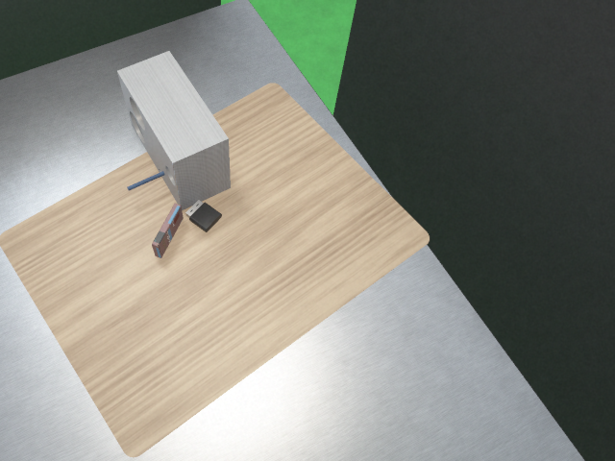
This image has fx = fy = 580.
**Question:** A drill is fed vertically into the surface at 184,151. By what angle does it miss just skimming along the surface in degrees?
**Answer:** 89 deg

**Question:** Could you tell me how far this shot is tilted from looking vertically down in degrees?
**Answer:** 29 deg

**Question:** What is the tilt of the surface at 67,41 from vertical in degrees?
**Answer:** 0 deg

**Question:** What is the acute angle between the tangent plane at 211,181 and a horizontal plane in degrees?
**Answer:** 90 deg

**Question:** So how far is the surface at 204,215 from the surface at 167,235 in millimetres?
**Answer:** 61 mm

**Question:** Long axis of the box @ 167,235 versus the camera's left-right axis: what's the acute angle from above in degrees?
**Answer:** 70 deg

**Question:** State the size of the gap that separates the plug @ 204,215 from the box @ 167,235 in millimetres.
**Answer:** 5 mm

